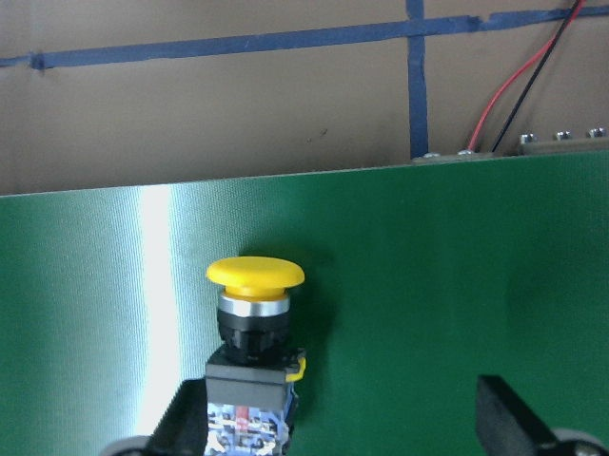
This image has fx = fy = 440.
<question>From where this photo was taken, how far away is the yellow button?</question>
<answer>17.6 centimetres</answer>
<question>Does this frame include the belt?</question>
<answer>yes</answer>
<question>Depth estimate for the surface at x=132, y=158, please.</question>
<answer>27.8 centimetres</answer>
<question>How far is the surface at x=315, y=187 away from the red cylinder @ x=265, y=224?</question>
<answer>This image doesn't seem to have a red cylinder in it.</answer>
